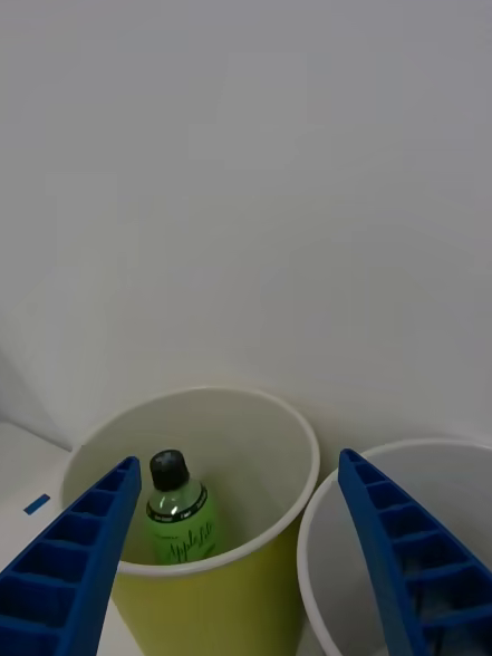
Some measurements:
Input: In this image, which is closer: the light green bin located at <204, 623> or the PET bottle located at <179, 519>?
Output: The light green bin sits closer.
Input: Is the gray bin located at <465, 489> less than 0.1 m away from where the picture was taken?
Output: no
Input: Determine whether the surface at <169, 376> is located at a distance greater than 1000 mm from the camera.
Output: no
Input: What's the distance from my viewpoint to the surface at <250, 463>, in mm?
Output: Maybe 429 mm.
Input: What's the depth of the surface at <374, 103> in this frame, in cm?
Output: The depth is 27.2 cm.
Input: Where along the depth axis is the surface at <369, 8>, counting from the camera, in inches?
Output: Close to 10.0 in.
